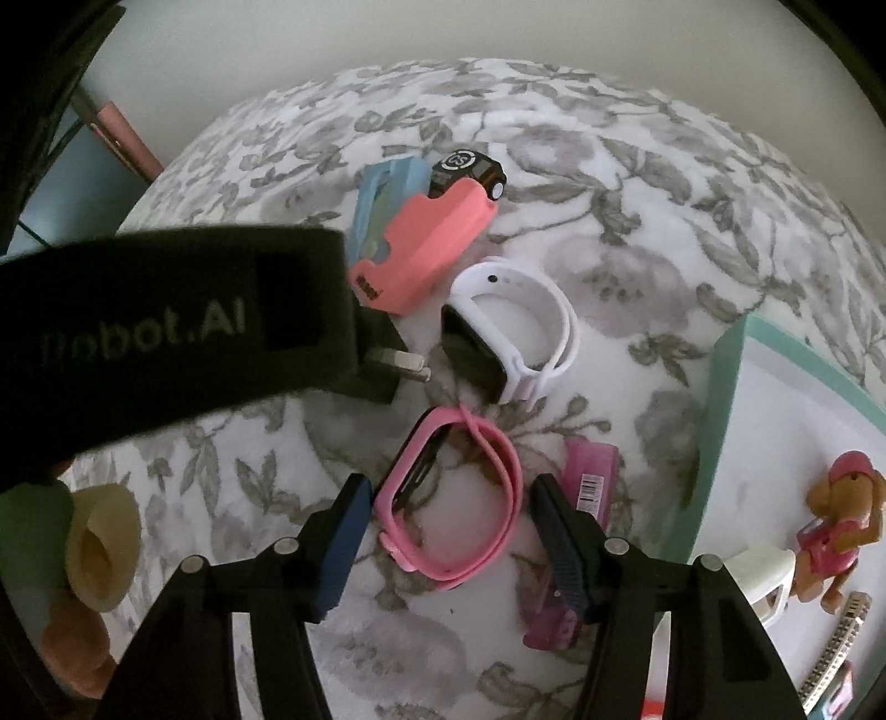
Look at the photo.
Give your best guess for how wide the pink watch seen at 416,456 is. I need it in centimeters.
4.8 cm
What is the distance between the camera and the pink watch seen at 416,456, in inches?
4.6 in
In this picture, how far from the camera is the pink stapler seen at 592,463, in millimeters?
112 mm
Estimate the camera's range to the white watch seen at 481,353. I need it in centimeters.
11.4 cm
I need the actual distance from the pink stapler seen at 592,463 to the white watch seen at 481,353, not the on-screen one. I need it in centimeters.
5.6 cm
